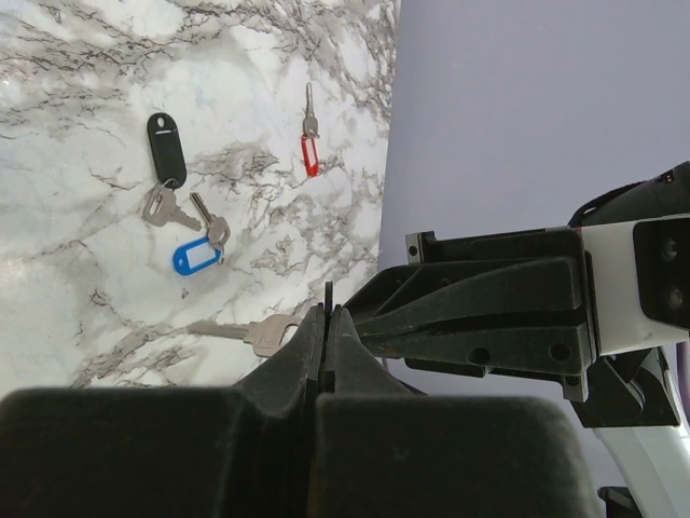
How far back from the lens is the point at [486, 287] (centimetres)? Answer in a sentence. I'd say 19 cm.
If you measured straight from the point at [396, 125] to the point at [199, 41] with a ruler, what would you get (centimetres)? Tell me briefly. Around 44 cm, point to point.
What is the depth value of the point at [534, 178] (centimetres)? Tell me briefly. Roughly 62 cm from the viewpoint.
Are the camera and the point at [396, 125] less than 100 cm apart? Yes.
depth from camera for the point at [199, 41]
[centimetres] Answer in a sentence. The point at [199, 41] sits about 29 cm away.
Which lies at a shorter distance from the camera: the point at [197, 490] or the point at [107, 301]? Answer in a sentence. That would be the point at [197, 490].
